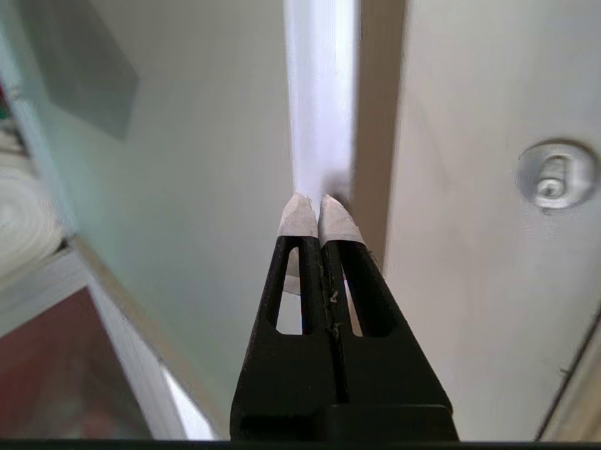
What's the depth of the spot at pixel (155, 315) in this frame (centimetres)?
Answer:
52
The spot at pixel (1, 39) and the spot at pixel (57, 185): which of them is farther from the lens?
Answer:
spot at pixel (57, 185)
I'd like the distance from the camera to the spot at pixel (69, 147). Give it in centimetres.
Answer:
52
Checking: how far is the spot at pixel (30, 127) from my camera right now (centimetres)?
Answer:
55
Could you estimate how far the spot at pixel (96, 395) is from the camera (centimetres)?
Answer:
79
From where this photo was taken, how far away is the spot at pixel (69, 253) (centimetres)?
Answer:
67
Quick check: how far is the spot at pixel (57, 185) from the spot at pixel (1, 39) (centimetres)?
Answer:
21
